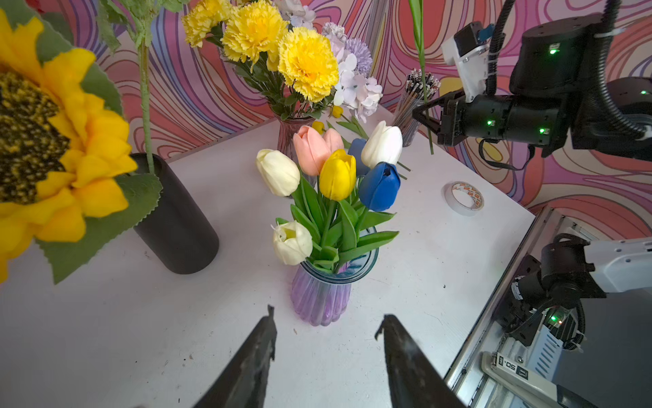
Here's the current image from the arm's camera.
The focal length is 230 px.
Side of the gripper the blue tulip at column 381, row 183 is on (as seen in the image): right
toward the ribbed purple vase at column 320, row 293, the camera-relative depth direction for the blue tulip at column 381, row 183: farther
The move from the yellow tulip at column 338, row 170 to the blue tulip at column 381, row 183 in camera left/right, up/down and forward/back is 34 millimeters to the right, 10 millimeters down and 9 millimeters back.
